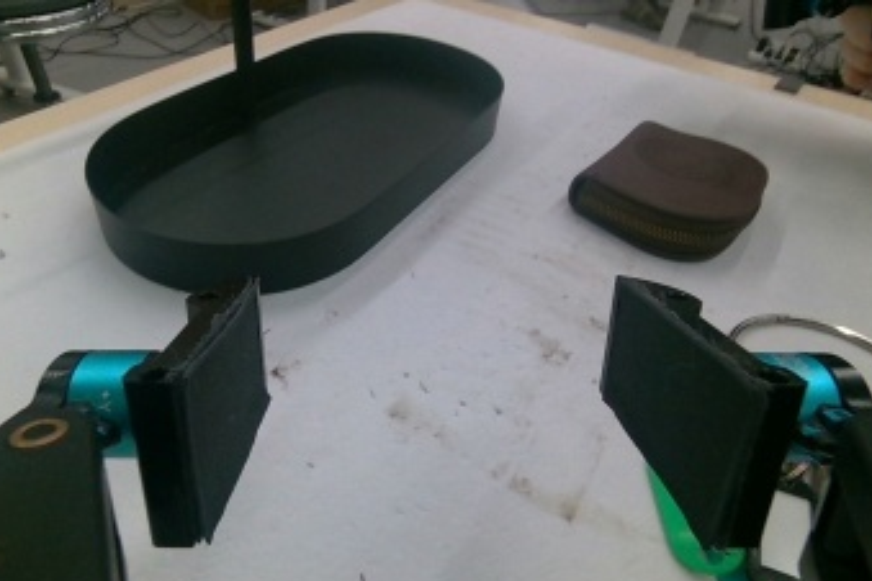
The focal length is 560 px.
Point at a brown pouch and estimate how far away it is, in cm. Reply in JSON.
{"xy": [672, 188], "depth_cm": 29.6}
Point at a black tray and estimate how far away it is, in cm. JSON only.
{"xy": [263, 173], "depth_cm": 33.2}
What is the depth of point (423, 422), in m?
0.21
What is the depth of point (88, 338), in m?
0.23
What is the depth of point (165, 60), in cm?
200.3
